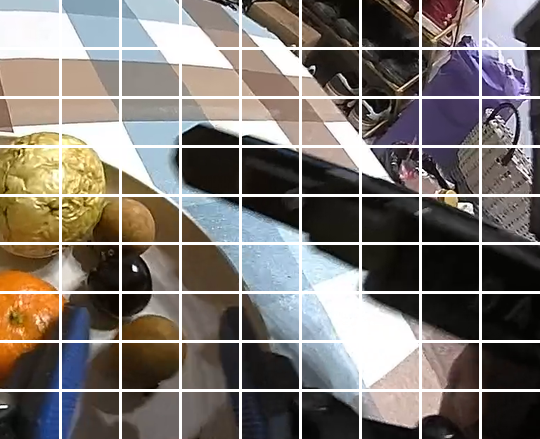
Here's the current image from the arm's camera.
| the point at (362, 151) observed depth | 39.0 centimeters |
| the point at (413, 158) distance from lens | 92.7 centimeters |
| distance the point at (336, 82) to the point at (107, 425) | 163.6 centimeters |
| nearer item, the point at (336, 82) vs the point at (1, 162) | the point at (1, 162) |
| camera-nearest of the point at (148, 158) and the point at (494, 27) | the point at (148, 158) |
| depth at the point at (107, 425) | 13.4 centimeters |
